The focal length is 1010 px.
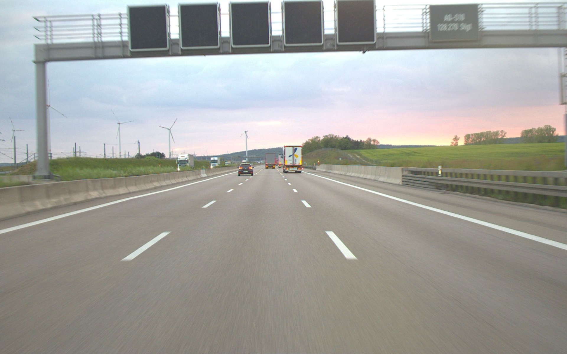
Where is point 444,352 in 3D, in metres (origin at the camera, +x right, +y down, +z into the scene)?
(1.38, 1.51, 8.58)

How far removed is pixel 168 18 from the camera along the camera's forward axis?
36068 mm

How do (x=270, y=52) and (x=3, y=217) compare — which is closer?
(x=3, y=217)

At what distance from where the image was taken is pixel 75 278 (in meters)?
14.3

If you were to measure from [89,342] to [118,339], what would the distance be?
299 millimetres

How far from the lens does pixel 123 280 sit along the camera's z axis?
45.8 feet

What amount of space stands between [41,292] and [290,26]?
24.2 meters

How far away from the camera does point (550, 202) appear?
115ft

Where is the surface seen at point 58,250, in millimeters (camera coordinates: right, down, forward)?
(-4225, 1437, 19125)

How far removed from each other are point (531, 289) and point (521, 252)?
5.57 m

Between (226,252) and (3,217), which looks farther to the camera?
(3,217)

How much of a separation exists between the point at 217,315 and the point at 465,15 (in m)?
27.4

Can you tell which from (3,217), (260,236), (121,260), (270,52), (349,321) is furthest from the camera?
(270,52)

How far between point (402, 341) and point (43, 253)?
35.7 feet

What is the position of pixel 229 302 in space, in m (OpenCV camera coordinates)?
(-0.61, 1.49, 11.81)

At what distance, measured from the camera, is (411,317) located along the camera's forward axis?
10.6m

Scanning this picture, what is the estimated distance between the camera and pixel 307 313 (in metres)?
10.9

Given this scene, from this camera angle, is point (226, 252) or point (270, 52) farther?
point (270, 52)

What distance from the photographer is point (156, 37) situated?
3610 centimetres

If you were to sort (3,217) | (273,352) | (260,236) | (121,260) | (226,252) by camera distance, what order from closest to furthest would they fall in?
(273,352) < (121,260) < (226,252) < (260,236) < (3,217)

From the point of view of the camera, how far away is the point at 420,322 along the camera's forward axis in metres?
10.3

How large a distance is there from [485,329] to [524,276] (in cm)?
471

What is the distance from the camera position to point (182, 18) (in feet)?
118
